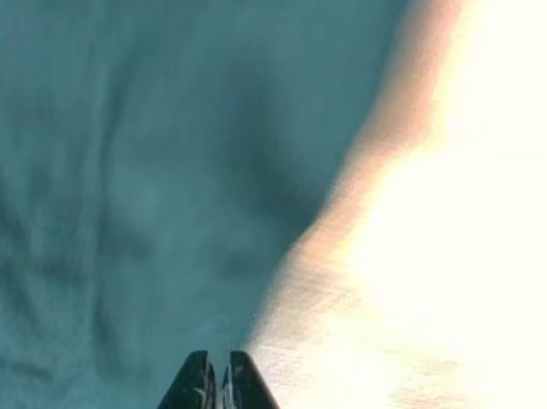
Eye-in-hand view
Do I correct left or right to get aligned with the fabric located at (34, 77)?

For the fabric located at (34, 77), it's left.

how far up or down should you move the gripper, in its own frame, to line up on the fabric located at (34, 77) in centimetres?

Moving 1.9 centimeters up aligns it.

